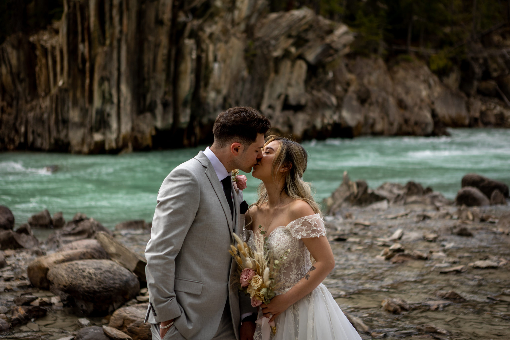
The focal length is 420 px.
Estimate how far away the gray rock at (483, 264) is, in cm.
560.9
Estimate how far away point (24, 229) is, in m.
7.289
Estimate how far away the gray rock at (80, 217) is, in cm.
838.3
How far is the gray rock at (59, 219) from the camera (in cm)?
840.6
